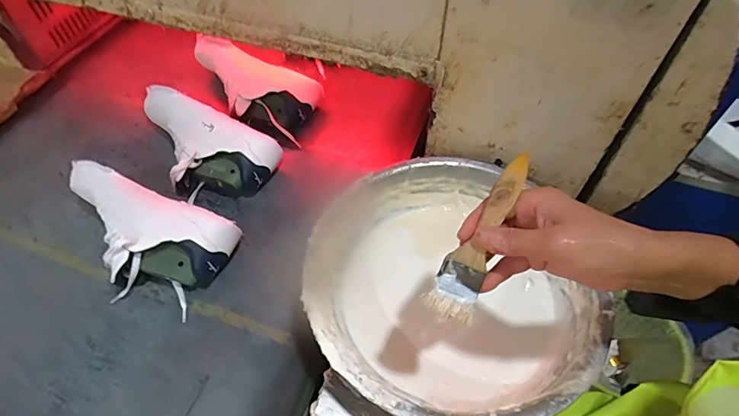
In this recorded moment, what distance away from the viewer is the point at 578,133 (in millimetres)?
504

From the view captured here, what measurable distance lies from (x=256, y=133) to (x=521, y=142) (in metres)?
0.398

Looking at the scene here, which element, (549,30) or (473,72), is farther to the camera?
(473,72)

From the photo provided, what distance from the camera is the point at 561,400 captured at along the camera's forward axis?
1.314ft

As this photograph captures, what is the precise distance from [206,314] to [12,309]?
0.866 feet

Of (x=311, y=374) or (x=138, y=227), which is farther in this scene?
(x=138, y=227)

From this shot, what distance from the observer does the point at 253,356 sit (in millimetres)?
540

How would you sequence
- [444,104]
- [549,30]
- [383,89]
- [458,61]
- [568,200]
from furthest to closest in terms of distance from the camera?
[383,89] > [444,104] > [458,61] > [549,30] > [568,200]

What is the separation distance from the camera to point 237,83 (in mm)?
768

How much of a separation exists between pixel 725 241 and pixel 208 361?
54.3 centimetres

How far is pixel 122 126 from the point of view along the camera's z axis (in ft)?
2.628

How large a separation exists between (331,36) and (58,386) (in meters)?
0.545

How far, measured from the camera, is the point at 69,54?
897mm

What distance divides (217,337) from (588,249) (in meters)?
0.459

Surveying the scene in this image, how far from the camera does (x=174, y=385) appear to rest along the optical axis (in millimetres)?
521

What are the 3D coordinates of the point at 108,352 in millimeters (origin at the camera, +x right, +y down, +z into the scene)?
(-335, 185, 549)

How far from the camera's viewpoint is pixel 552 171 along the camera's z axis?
564 mm

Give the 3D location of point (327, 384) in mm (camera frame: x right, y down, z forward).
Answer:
(-47, 201, 487)

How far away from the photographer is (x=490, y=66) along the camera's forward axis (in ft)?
1.590

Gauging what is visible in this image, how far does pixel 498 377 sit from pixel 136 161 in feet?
2.221

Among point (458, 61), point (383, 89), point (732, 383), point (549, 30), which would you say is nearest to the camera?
point (732, 383)

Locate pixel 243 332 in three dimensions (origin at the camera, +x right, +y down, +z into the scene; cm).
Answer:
(-16.5, 16.3, 56.1)

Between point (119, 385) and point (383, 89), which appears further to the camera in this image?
point (383, 89)
